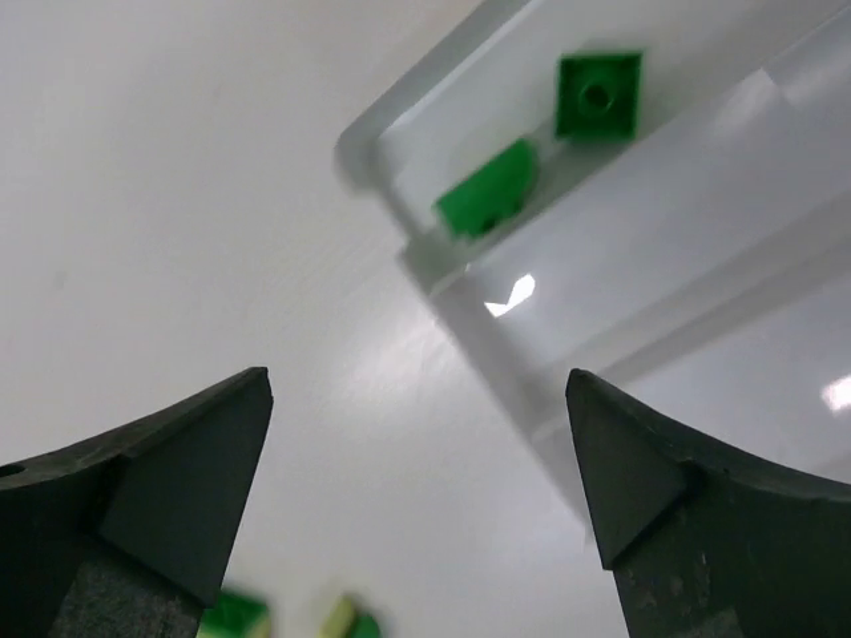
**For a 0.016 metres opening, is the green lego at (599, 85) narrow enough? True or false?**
False

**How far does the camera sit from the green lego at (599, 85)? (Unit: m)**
About 0.205 metres

